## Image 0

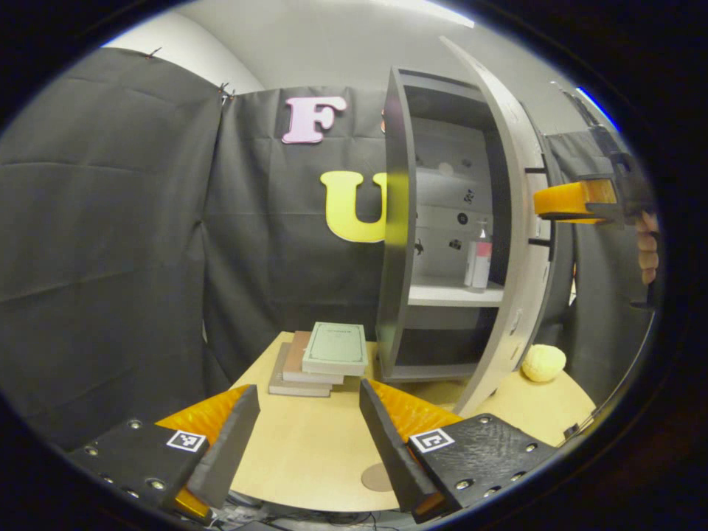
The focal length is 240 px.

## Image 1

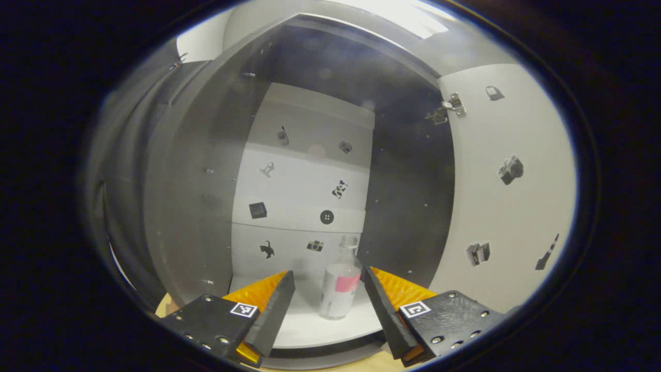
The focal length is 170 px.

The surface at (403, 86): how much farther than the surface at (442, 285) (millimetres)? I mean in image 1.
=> 113
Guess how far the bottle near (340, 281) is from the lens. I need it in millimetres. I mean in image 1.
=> 223
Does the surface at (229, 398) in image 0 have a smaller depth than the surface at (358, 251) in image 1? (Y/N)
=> Y.
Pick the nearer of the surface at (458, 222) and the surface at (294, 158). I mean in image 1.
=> surface at (458, 222)
